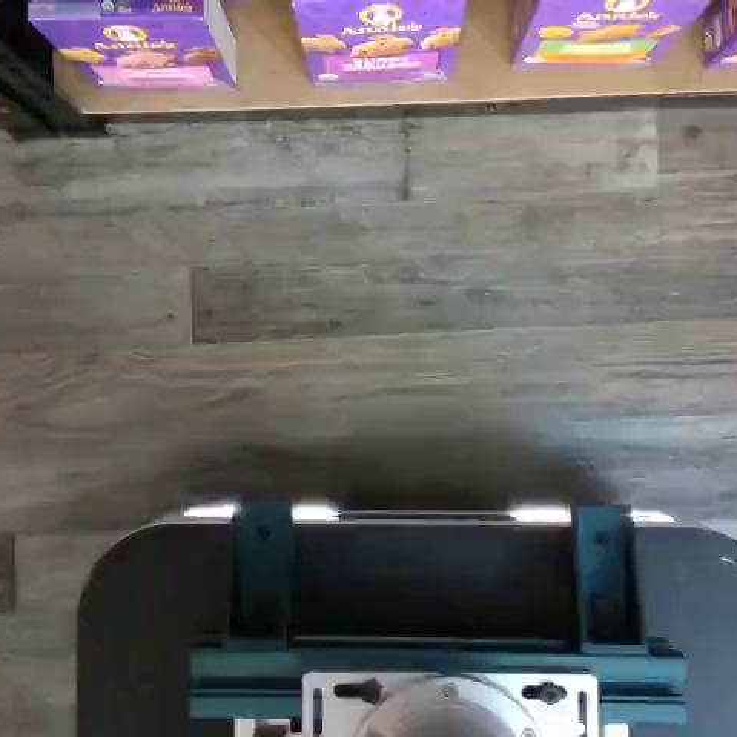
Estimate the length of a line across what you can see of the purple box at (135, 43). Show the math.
Real size ~ 16.6 cm
Edges: (51, 43), (234, 43)
Size in pixels = 234 - 51 = 183 px
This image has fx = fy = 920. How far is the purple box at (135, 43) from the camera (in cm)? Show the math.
Distance from the camera = focal length * real size / size in pixels = 920 * 16.6 / 183 = 83.5 cm
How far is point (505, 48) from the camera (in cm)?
91.9
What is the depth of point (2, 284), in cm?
100.1
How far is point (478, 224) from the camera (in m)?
0.99
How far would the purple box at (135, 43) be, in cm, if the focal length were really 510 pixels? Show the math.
Distance from the camera = focal length * real size / size in pixels = 510 * 16.6 / 183 = 46.3 cm
